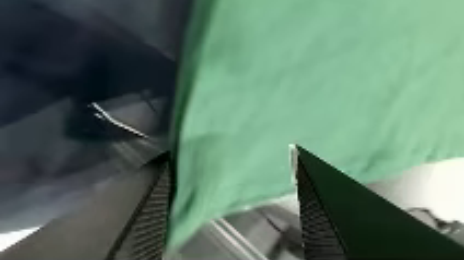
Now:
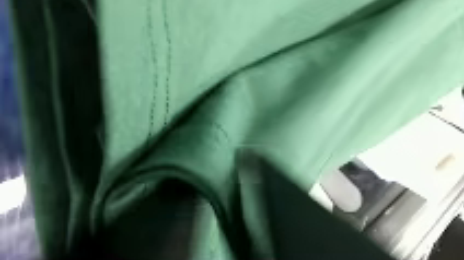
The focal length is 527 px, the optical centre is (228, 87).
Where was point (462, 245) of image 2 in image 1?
out of view
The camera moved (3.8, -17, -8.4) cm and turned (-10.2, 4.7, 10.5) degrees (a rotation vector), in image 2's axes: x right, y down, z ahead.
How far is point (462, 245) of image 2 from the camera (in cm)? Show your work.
Same point in image 1: out of view, so can't triangulate
Estimated depth ≈ 77.1 cm
